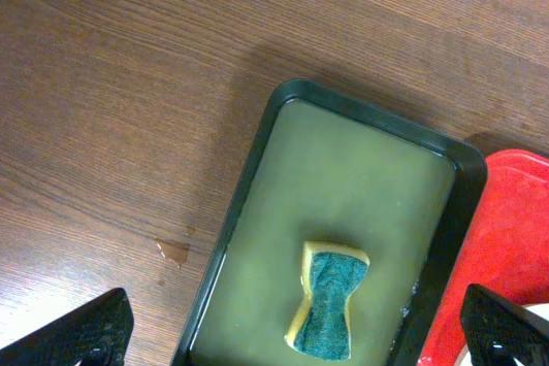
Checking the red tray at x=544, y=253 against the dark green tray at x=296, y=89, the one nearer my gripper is the dark green tray.
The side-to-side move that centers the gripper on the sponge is 0.030 m to the right.
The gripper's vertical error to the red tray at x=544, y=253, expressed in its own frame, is 0.126 m down.
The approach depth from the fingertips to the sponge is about 0.150 m.
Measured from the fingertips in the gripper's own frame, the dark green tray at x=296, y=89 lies 0.002 m to the left, 0.023 m up and 0.212 m forward.
